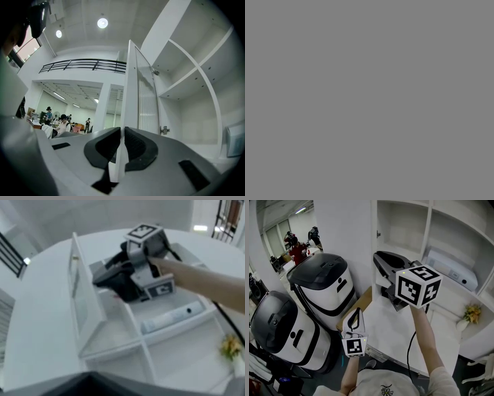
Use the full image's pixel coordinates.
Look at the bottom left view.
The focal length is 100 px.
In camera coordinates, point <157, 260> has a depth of 21.8 centimetres.
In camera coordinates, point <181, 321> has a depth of 47.2 centimetres.
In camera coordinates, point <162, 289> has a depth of 20.3 centimetres.
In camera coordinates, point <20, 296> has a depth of 105.3 centimetres.
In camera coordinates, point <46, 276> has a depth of 122.1 centimetres.
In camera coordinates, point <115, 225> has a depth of 426.9 centimetres.
